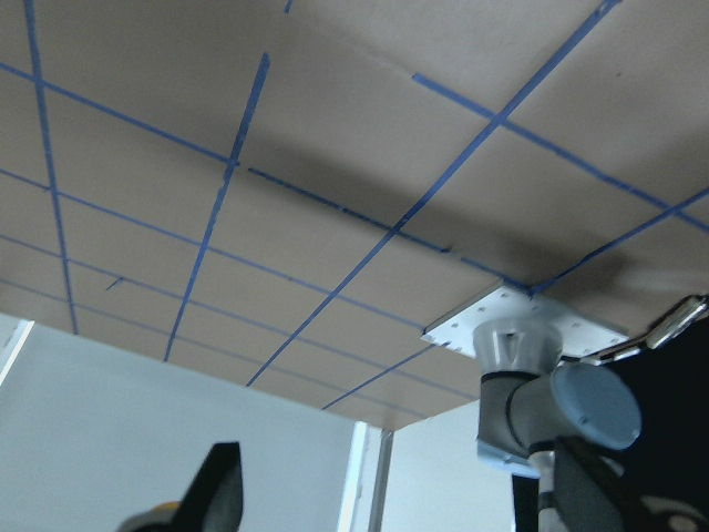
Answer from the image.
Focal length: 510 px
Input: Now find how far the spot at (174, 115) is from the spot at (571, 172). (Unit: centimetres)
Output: 46.9 cm
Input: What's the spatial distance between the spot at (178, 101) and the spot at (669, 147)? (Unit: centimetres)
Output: 54.0 cm
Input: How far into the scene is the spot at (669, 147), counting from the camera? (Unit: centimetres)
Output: 53.0 cm
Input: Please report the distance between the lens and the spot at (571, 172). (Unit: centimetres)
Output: 58.2 cm
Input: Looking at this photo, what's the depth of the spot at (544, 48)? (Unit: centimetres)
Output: 46.3 cm
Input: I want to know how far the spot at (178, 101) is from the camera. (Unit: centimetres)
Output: 59.3 cm
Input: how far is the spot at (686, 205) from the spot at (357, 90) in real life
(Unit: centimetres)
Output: 40.1 cm
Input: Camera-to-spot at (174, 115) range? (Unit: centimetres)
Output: 61.4 cm
